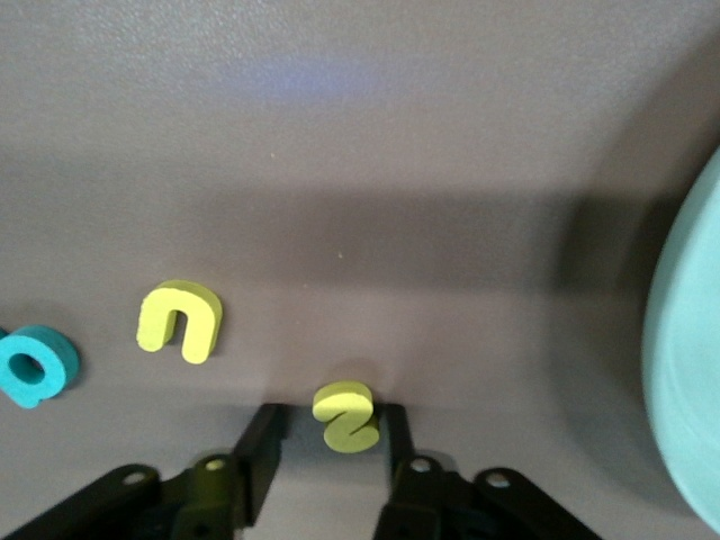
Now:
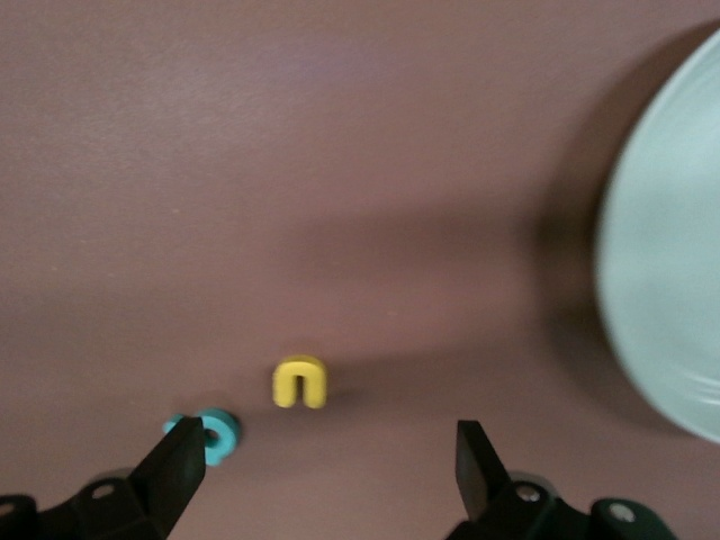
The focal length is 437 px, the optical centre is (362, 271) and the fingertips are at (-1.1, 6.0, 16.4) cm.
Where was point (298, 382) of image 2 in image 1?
[177, 321]
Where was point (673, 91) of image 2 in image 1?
out of view
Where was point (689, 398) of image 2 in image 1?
[706, 474]
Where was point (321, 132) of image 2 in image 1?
out of view
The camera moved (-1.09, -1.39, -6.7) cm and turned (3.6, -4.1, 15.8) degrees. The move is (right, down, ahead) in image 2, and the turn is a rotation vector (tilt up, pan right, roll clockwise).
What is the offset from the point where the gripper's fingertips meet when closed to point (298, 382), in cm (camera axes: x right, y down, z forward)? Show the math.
Match in image 1: (177, 321)
Lens distortion: small
Without the rotation = (177, 321) rotated by (-3.6, 4.1, -15.8) degrees = (234, 391)
Shift in x = 234 - 298 = -64 px
Pixels from centre = 234 - 362 = -128 px
Depth = (focal length · move right - pixels from centre · move ahead) / shift = (437 · (-1.09) - (-128) · (-6.7)) / (-64) = (-476.33 - 857.6) / (-64) = -1333.93 / (-64) = 20.8 cm
Right of the camera = (x - centre x) · depth / focal length = (298 - 362) · 20.8 / 437 = -3.0 cm
Down from the camera = (y - centre y) · depth / focal length = (382 - 271) · 20.8 / 437 = 5.3 cm
From the fingertips = (right, down, depth) - fingertips = (-3.0, 5.3, 20.8) - (-1.1, 6.0, 16.4) = (-1.9, -0.7, 4.4) cm
Would the fingertips close on that exact spot? no
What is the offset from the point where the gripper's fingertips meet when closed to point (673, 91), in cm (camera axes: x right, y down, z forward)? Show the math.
Match in image 1: out of view, so can't triangulate
Depth ≈ 16.3 cm
Right of the camera = (x - centre x) · depth / focal length = (673 - 362) · 16.3 / 437 = 11.6 cm
Down from the camera = (y - centre y) · depth / focal length = (91 - 271) · 16.3 / 437 = -6.7 cm
From the fingertips = (right, down, depth) - fingertips = (11.6, -6.7, 16.3) - (-1.1, 6.0, 16.4) = (12.7, -12.7, -0.1) cm
Would the fingertips close on that exact spot? no
